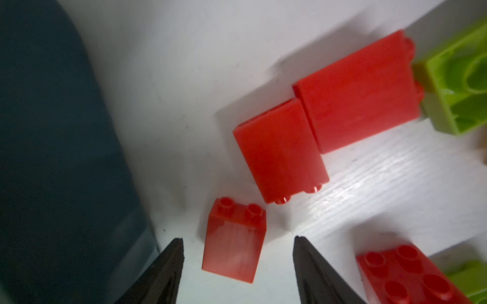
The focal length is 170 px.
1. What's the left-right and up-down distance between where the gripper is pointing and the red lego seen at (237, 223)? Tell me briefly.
Slide 0.1 cm to the left and 1.6 cm up.
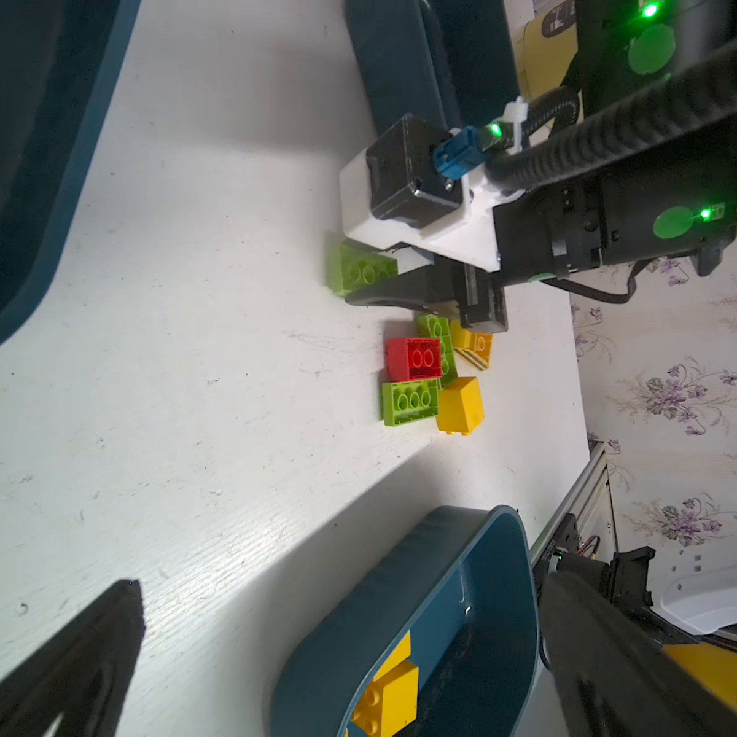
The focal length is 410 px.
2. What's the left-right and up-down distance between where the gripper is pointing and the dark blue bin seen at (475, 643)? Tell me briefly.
Slide 12.4 cm to the right and 30.5 cm down.
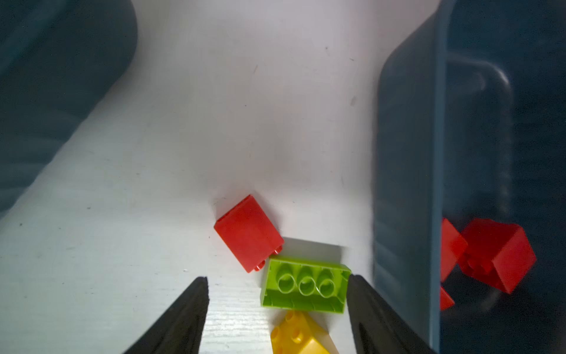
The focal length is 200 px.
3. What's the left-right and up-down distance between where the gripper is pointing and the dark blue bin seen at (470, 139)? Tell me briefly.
Slide 17.6 cm to the right and 3.4 cm up.
